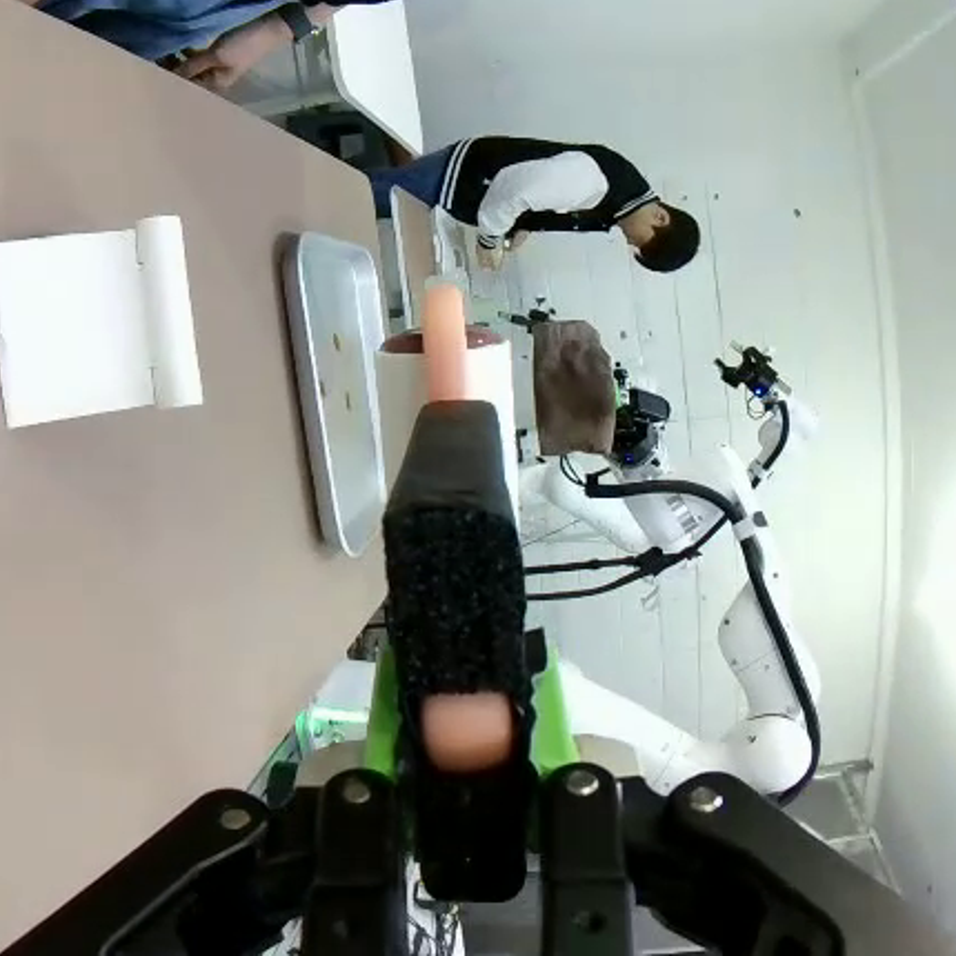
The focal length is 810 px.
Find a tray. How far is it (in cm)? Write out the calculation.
Position in the image: (330, 276)
Edges: (325, 236), (362, 549)
Size in the image = √((362 - 325)² + (549 - 236)²) = 315 px
Physical size ≈ 36.5 cm
Distance = focal length · physical size / size in the image = 810 · 36.5 / 315 = 93.9 cm
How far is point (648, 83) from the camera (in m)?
3.33
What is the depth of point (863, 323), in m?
3.18
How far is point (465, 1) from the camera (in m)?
3.08
